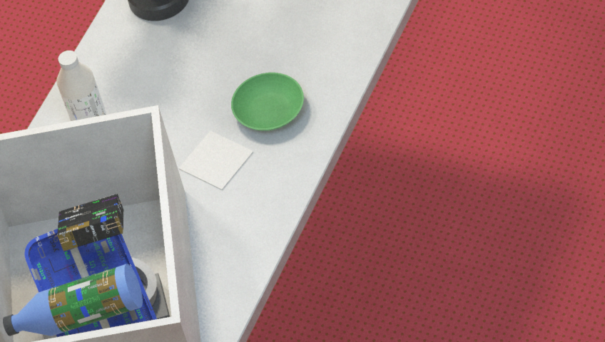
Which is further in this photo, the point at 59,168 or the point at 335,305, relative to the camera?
the point at 335,305

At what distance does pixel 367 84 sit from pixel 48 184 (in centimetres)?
55.2

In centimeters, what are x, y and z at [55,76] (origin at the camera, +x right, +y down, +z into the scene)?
(-51.4, -19.7, 439.3)

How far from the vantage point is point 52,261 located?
3.19 meters

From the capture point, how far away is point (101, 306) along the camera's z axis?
3.08 meters

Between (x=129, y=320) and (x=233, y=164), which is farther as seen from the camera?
(x=233, y=164)

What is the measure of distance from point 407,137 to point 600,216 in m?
0.42

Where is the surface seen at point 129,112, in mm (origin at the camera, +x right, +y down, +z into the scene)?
(-263, -88, 3211)

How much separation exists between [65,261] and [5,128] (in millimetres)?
1188

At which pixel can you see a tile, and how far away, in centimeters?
(215,160), 341.0 centimeters

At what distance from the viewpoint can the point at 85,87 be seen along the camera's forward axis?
338.5cm

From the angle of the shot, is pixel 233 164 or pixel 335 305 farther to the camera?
pixel 335 305

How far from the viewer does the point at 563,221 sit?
13.108ft

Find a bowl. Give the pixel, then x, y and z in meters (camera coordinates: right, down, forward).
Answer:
(267, 101), at (-0.058, -0.114, 3.468)

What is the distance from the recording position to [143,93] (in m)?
3.52

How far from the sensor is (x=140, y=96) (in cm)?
351.8

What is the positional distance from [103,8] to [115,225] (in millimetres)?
662

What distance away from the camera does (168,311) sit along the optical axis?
3216 mm

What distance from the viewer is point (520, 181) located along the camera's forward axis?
13.341ft
